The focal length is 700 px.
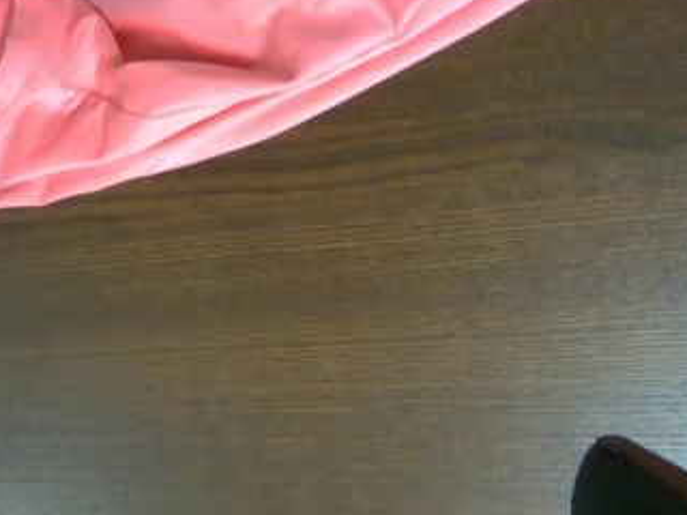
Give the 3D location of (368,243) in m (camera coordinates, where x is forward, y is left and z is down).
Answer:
(0.317, -0.010, -0.007)

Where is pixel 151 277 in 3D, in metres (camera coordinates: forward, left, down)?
(0.333, 0.094, 0.010)

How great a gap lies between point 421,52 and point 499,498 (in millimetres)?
200

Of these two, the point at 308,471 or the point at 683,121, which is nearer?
the point at 683,121

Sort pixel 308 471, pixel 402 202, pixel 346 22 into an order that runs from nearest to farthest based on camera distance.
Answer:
1. pixel 346 22
2. pixel 402 202
3. pixel 308 471

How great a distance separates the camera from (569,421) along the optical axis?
1.042ft

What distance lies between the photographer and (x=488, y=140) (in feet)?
0.997

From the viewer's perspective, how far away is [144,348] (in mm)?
340

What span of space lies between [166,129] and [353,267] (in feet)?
0.345

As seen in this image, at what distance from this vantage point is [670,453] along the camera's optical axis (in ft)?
1.031

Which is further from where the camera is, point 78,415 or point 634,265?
point 78,415

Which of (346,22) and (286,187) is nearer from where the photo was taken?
(346,22)

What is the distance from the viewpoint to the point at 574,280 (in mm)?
308

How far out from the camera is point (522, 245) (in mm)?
309

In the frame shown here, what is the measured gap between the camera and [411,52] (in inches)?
11.67

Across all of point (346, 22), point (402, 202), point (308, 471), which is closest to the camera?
point (346, 22)

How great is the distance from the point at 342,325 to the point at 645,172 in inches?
5.59

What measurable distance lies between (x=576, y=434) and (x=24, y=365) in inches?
10.55

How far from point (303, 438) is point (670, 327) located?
0.166 m

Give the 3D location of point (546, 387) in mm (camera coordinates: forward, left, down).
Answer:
(317, -86, 55)

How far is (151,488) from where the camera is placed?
350 millimetres

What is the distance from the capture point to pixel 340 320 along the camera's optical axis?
324 mm

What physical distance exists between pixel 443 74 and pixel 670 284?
0.127m
